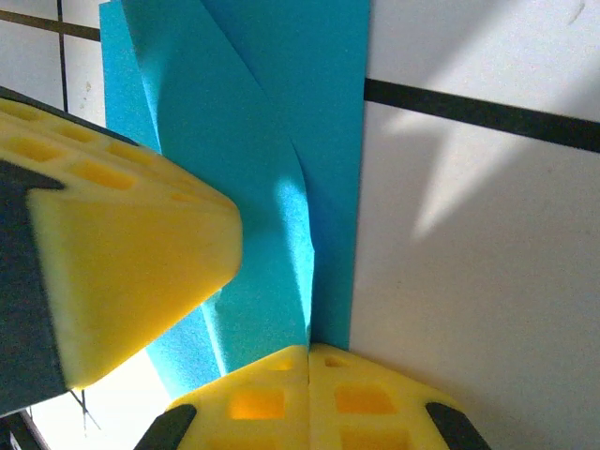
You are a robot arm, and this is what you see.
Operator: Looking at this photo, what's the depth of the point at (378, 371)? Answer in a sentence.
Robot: The z-distance from the camera to the point at (378, 371) is 7.4 cm.
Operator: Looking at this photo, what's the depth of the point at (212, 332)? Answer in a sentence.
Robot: The z-distance from the camera to the point at (212, 332) is 10.3 cm.
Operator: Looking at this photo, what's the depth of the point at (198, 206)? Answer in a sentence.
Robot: The z-distance from the camera to the point at (198, 206) is 7.3 cm.
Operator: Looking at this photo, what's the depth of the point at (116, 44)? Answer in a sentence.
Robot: The z-distance from the camera to the point at (116, 44) is 11.1 cm.
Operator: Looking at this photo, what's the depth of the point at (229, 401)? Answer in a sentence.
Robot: The z-distance from the camera to the point at (229, 401) is 6.8 cm.
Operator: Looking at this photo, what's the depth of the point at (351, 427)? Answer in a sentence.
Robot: The z-distance from the camera to the point at (351, 427) is 5.8 cm.
